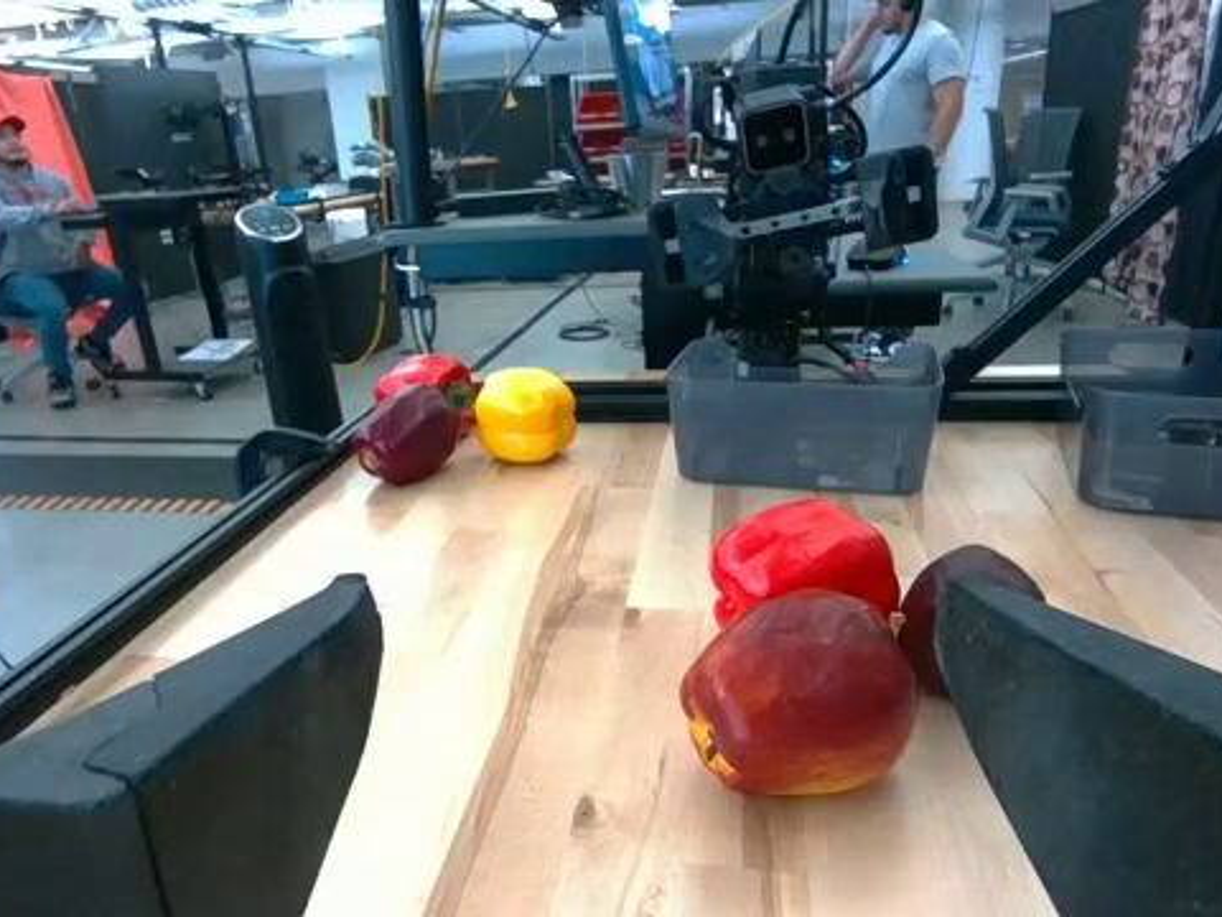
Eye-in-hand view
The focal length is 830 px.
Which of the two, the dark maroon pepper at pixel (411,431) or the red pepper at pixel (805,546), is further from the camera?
the dark maroon pepper
